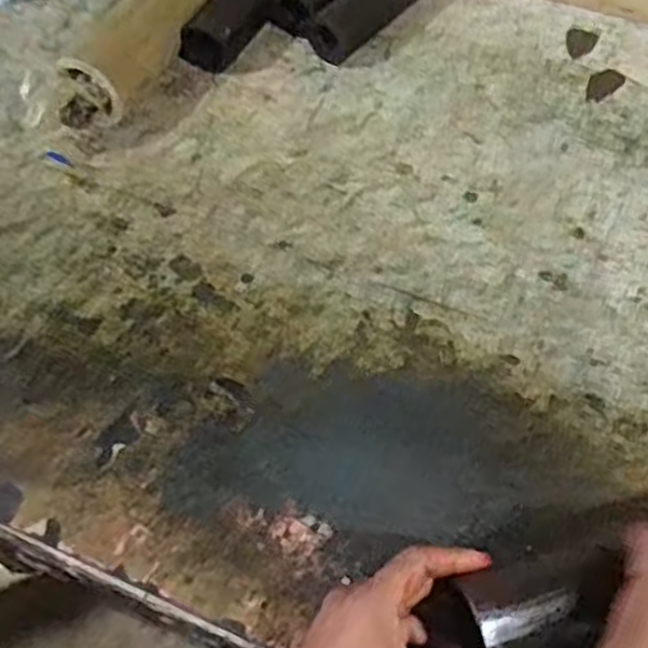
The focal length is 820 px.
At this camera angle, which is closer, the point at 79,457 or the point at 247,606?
the point at 247,606

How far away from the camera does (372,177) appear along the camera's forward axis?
2.474 feet

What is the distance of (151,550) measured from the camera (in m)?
0.554

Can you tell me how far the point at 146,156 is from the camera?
793 millimetres

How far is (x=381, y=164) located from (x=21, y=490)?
16.04 inches

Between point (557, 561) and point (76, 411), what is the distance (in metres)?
0.358

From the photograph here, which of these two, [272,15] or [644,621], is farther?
[272,15]

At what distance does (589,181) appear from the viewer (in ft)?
2.405

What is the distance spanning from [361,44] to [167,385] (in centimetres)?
44.3

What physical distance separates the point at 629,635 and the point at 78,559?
1.144 feet

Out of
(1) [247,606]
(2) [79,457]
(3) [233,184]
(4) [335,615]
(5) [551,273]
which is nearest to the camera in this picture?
(4) [335,615]

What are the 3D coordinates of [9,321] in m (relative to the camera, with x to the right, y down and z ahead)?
(-0.243, -0.002, 0.674)

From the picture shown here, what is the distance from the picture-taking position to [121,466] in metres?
0.589

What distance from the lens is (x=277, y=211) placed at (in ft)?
2.417

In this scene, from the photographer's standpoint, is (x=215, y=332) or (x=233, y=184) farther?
(x=233, y=184)

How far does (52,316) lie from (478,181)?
1.250ft

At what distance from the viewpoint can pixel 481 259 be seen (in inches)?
26.87

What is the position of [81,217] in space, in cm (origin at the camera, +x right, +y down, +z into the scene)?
(-20.7, -9.2, 73.8)

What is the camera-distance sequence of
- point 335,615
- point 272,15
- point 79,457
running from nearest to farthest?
1. point 335,615
2. point 79,457
3. point 272,15

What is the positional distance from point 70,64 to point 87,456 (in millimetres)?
384

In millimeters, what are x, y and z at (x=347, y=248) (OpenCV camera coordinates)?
(21, -64, 699)

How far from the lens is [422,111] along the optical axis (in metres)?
0.805

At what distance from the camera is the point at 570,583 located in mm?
458
